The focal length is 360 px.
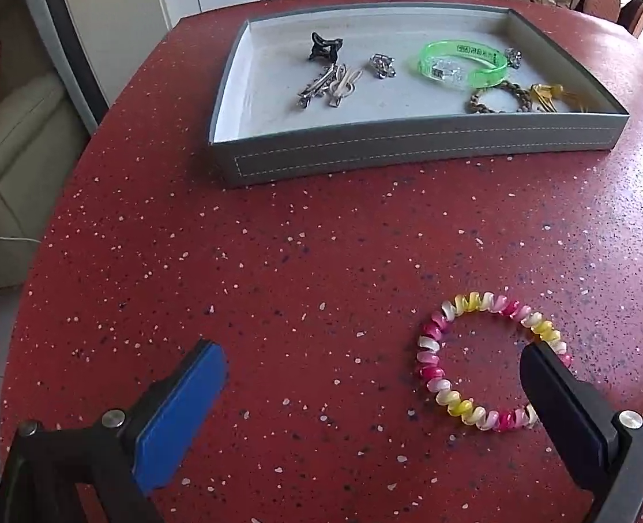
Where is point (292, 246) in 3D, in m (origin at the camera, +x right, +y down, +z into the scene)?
(-0.015, -0.008, 0.187)

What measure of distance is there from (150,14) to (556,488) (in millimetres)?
998

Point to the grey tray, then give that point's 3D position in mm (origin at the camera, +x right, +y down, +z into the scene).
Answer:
[426, 146], at (61, -68, 196)

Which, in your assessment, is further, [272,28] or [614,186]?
[272,28]

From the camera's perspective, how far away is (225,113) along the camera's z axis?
0.711ft

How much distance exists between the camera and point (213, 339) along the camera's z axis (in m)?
0.17

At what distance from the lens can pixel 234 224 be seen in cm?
20.0

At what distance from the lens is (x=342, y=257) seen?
0.18 metres

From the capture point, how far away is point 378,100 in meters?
0.24

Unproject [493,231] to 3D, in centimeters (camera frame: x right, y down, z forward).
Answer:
(9.3, -1.6, 17.7)

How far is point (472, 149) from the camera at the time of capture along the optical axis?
0.20 m

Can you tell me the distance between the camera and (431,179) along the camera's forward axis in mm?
200

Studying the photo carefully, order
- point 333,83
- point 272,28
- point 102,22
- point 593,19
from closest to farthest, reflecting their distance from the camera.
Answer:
point 333,83 < point 272,28 < point 593,19 < point 102,22

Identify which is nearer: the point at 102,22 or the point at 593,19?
the point at 593,19

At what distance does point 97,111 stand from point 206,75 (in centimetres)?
79.3

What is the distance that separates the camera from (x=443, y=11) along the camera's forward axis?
29.1 cm

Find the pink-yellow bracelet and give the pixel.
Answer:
[490, 359]

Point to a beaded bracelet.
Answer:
[497, 96]

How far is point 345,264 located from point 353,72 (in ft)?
0.58

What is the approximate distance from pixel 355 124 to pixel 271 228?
0.07 meters

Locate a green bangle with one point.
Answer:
[463,62]
